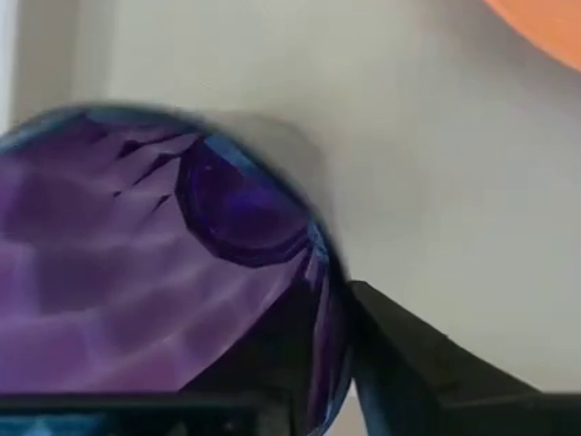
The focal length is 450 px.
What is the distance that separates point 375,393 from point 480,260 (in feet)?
0.515

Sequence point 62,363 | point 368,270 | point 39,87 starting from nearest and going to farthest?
point 62,363 < point 39,87 < point 368,270

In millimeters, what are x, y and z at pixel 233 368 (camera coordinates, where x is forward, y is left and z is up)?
(63, 8, -21)

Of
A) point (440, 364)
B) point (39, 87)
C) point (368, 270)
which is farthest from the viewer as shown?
point (368, 270)

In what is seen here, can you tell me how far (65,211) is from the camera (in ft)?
0.380

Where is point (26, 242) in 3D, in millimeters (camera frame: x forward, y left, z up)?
(111, 66, -6)

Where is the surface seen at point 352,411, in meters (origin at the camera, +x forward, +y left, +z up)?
(0.242, -0.033, -0.105)

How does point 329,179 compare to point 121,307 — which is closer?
point 121,307

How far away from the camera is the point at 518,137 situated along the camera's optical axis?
0.641ft

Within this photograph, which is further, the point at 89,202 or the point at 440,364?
the point at 89,202

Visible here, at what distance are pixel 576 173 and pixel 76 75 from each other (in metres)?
0.220

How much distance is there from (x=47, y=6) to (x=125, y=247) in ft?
0.350

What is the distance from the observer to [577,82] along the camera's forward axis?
188 millimetres

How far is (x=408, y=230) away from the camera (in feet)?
0.691

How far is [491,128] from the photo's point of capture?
0.635 ft

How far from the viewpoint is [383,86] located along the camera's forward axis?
187 millimetres

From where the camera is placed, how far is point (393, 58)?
0.183 m

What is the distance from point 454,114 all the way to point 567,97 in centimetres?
4.8

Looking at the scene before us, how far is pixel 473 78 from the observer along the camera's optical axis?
186mm

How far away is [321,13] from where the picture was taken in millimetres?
177

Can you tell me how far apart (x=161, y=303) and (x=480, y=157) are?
150 millimetres

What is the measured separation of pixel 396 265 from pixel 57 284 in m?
0.151

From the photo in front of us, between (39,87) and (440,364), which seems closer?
(440,364)
